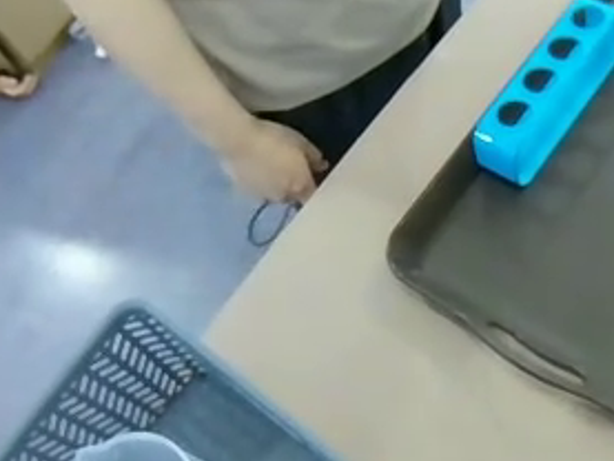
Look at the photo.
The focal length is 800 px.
[INFO] 3D dist pixel x=566, y=395 to pixel x=222, y=444 (inches): 10.3
[INFO] pixel x=222, y=444 camera range (inches): 23.8
[INFO] est. distance pixel x=601, y=213 to pixel x=162, y=129 (inches): 63.0
[INFO] farther from camera (pixel x=601, y=213 vs pixel x=162, y=129): pixel x=162, y=129
